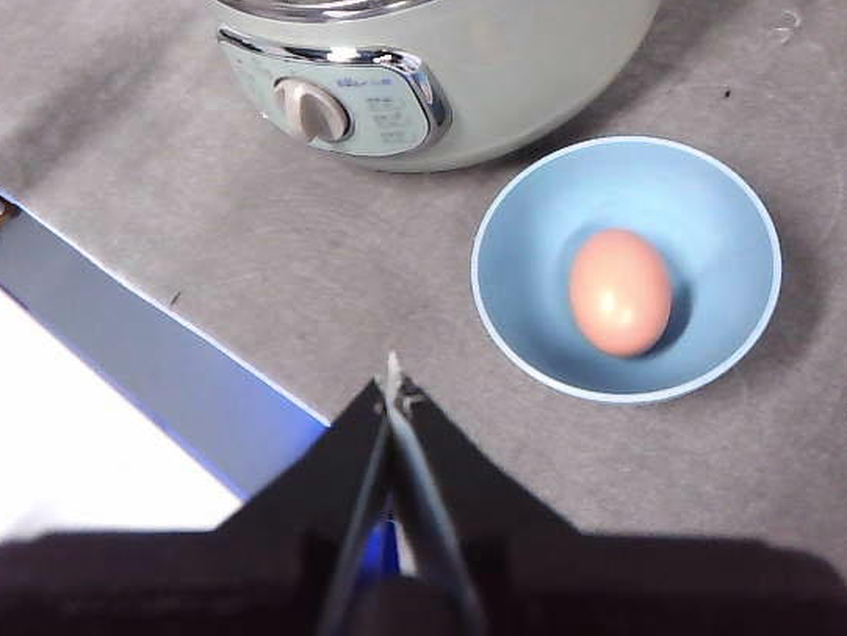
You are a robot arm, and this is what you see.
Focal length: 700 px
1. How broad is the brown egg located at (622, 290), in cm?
4 cm
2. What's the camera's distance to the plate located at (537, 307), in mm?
334 mm
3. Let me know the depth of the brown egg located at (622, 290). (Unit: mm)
303 mm
